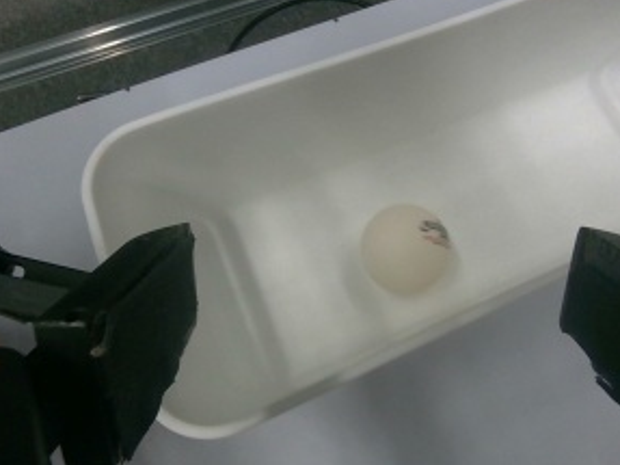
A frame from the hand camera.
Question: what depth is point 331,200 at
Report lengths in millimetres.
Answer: about 242 millimetres

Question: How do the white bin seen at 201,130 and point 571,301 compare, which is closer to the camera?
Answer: point 571,301

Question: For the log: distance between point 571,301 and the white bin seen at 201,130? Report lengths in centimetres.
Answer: about 12.7 centimetres

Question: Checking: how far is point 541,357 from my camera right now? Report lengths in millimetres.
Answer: about 219 millimetres

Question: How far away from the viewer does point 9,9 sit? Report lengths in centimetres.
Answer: about 118.3 centimetres

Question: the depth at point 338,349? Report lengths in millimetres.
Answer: about 223 millimetres

